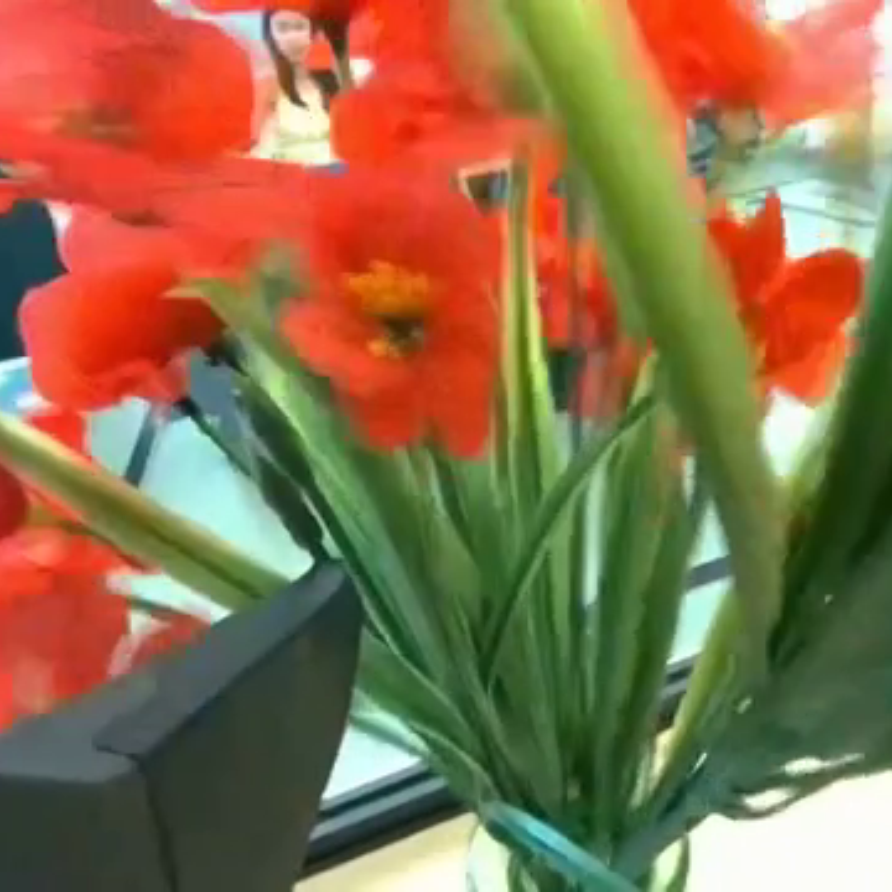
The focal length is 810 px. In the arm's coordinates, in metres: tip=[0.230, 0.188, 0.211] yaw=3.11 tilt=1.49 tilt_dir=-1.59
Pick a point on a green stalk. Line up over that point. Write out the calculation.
Green stalk: at (717, 400)
Where the gripper would land: (622, 727)
Error right in the image ≈ 0.012 m
Error up in the image ≈ -0.015 m, after correcting for the viewing angle (in raw pixels, the point is above the landing spot)
Image right, in the arm's axes = (cos(yaw), sin(yaw)) = (cos(3.11), sin(3.11)) = (-1.000, 0.032)
Image up, in the arm's axes = (-sin(yaw), cos(yaw)) = (-0.032, -1.000)
Move = error right × image right + error up × image up = 0.012 × (-1.000, 0.032) + (-0.015) × (-0.032, -1.000) = (-0.012, 0.015) m
Goal = tip + move = (0.230, 0.188) + (-0.012, 0.015) = (0.218, 0.203) m
Length of the move = √((-0.012)² + 0.015²) = 0.019 m
Lined up before moving (within 0.02 m)? 0.019 < 0.02, so yes
